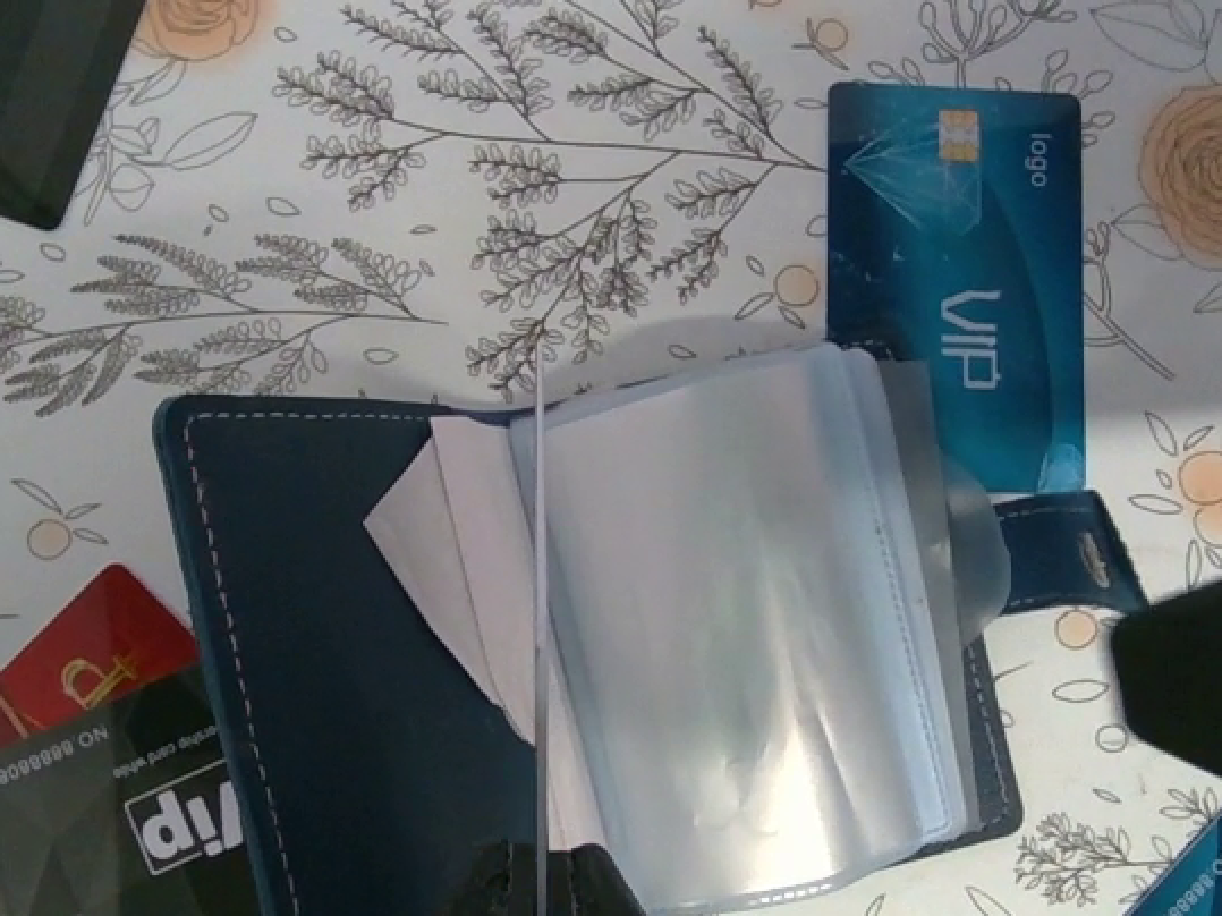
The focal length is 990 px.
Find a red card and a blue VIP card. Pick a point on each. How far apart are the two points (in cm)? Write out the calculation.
Red card: pixel (116, 640), depth ≈ 19.2 cm
Blue VIP card: pixel (951, 159), depth ≈ 20.3 cm
Offset across the image ≈ 19.6 cm
Depth offset = 20.3 - 19.2 = 1.1 cm
Total distance = √(offset across the image² + depth offset²) = √(19.6² + 1.1²) = 19.6 cm
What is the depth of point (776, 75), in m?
0.20
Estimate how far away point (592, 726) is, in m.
0.18
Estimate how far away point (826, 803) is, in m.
0.18
